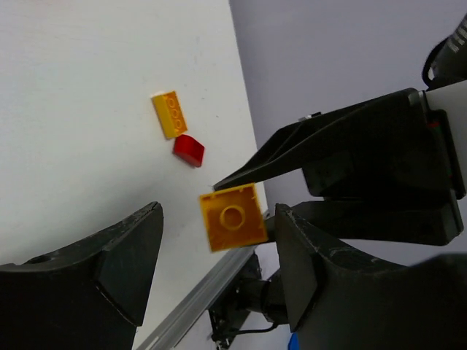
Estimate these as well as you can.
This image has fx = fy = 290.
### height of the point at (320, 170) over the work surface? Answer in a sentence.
The point at (320, 170) is 25.1 cm above the work surface.

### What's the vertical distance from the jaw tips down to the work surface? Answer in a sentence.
The tool tip's height over the work surface is 21.7 cm.

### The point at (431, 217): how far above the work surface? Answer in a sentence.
Relative to the work surface, the height of the point at (431, 217) is 31.3 cm.

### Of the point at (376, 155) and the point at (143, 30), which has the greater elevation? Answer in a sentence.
The one that's higher is the point at (376, 155).

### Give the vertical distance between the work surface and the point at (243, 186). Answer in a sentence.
Relative to the work surface, the height of the point at (243, 186) is 22.0 cm.

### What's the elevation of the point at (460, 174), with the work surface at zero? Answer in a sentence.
The point at (460, 174) is 32.7 cm above the work surface.

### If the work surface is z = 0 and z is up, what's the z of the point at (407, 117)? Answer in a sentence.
The point at (407, 117) is 30.5 cm above the work surface.

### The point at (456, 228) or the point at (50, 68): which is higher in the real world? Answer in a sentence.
Of the point at (456, 228) and the point at (50, 68), the point at (456, 228) is higher.

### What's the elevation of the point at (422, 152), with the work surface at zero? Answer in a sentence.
Relative to the work surface, the height of the point at (422, 152) is 31.1 cm.

